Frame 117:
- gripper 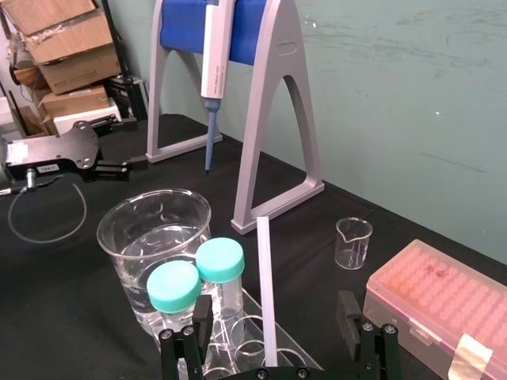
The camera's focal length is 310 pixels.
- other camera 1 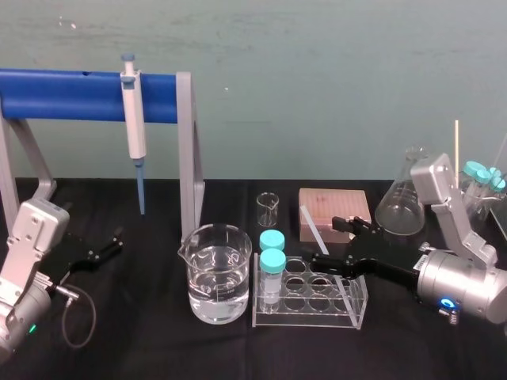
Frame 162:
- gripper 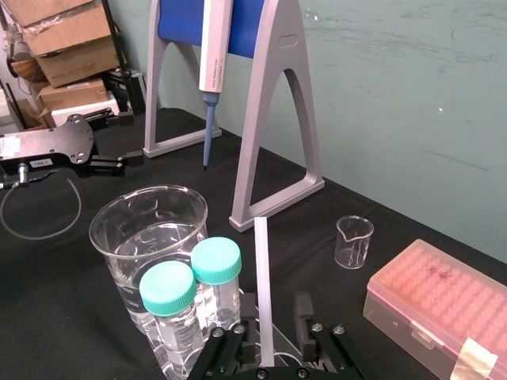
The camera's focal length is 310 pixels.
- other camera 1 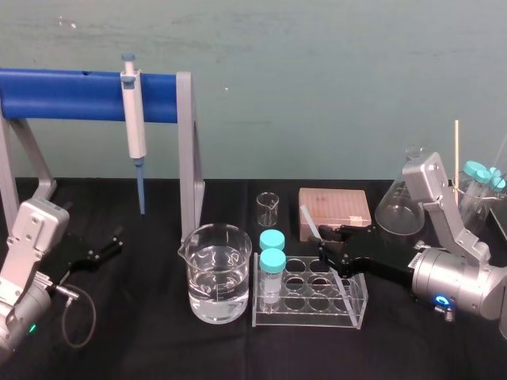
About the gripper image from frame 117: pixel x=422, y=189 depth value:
0.679 m
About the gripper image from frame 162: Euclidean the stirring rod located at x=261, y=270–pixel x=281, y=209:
0.279 m
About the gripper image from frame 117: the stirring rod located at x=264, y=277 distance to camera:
0.173 m
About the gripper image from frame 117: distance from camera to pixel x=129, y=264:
0.232 m
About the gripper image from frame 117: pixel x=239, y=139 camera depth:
1.131 m
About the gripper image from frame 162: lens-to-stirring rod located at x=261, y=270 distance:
0.167 m
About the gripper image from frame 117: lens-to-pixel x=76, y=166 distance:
0.360 m
